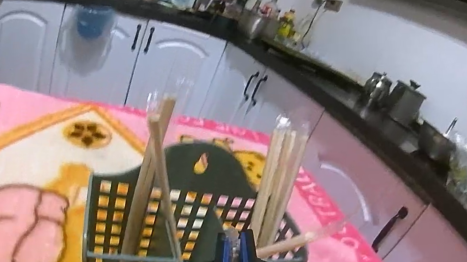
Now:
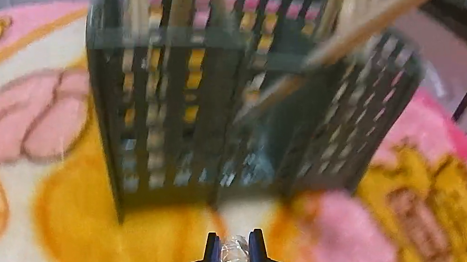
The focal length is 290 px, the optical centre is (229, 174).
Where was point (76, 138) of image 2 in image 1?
out of view
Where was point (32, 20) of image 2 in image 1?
[16, 111]
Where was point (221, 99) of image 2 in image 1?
out of view
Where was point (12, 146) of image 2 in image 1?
[5, 258]
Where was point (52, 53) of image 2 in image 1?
[32, 164]
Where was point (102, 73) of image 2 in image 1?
out of view
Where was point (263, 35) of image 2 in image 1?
[196, 219]
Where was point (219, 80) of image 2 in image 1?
out of view
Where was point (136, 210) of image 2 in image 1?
out of view
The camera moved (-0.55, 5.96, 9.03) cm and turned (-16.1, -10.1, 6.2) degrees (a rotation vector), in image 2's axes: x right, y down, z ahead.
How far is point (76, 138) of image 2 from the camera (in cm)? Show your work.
Same point in image 1: out of view, so can't triangulate
Depth ~ 19.8 cm
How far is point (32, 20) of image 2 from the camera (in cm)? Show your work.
Same point in image 1: (16, 111)
Lens distortion: too large to triangulate
Depth ~ 34.8 cm
